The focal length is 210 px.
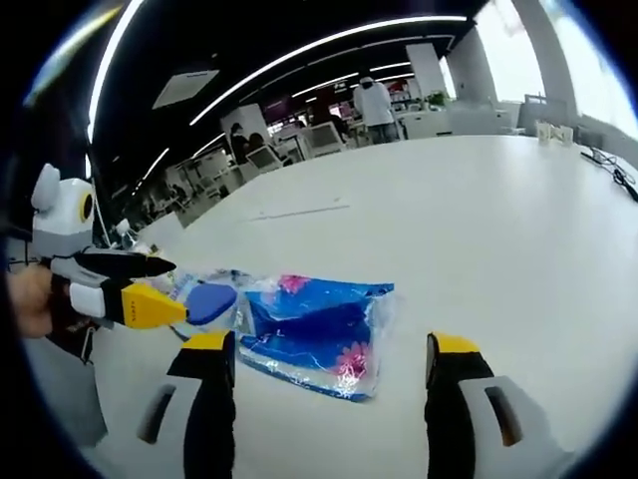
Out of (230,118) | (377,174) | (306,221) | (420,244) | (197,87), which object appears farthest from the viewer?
(230,118)

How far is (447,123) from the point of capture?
2197 millimetres

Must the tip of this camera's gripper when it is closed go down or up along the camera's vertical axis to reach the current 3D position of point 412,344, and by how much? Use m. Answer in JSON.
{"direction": "down", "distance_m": 0.022}

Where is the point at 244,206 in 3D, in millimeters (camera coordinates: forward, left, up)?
(640, 274, 120)

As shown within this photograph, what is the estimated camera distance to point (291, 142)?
3.393m

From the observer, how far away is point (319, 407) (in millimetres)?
115

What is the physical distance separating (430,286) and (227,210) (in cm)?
70.9

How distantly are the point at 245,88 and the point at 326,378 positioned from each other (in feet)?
19.819

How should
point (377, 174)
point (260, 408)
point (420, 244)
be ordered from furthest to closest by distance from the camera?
point (377, 174) > point (420, 244) > point (260, 408)

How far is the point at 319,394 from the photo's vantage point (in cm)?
12.5

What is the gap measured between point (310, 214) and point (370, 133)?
2.515 meters

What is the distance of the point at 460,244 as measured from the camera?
20.3 centimetres

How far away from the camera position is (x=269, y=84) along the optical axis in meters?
4.264

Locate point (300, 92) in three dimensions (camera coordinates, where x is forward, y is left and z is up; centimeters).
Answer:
(456.2, 75.9, 405.6)

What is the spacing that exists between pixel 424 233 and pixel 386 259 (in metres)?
0.065

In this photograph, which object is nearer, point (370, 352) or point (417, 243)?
point (370, 352)

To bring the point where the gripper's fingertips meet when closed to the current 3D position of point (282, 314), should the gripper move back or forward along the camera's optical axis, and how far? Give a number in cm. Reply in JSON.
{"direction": "forward", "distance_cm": 4.1}

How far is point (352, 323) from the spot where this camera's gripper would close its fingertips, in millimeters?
16

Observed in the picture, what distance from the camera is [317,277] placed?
238 mm

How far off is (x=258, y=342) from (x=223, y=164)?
614.3 cm

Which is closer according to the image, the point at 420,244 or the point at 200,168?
the point at 420,244

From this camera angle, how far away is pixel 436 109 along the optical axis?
2284 millimetres

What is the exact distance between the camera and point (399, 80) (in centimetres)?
396.5

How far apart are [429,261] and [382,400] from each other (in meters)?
0.143

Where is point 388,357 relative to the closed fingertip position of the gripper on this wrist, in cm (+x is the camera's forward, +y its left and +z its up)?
(0.7, -3.3, -3.0)

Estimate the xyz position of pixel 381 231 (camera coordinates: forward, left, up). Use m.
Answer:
(0.275, -0.071, 0.016)

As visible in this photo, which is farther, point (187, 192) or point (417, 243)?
point (187, 192)
